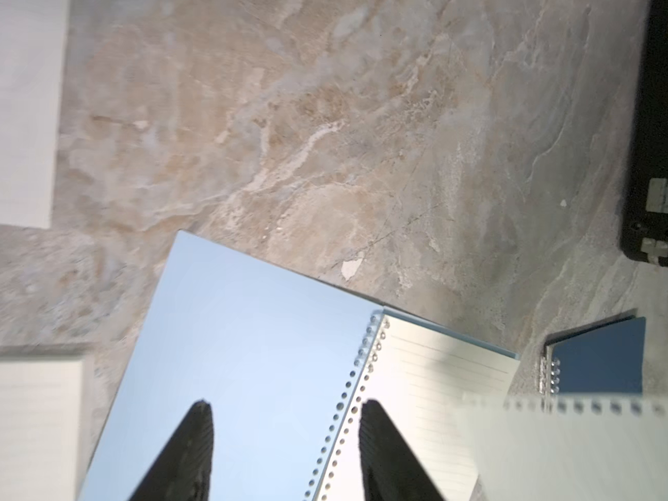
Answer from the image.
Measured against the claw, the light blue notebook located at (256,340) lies left.
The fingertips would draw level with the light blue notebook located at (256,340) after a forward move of 13.8 cm.
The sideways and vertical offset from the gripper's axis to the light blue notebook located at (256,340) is 2.4 cm to the left and 11.6 cm down.
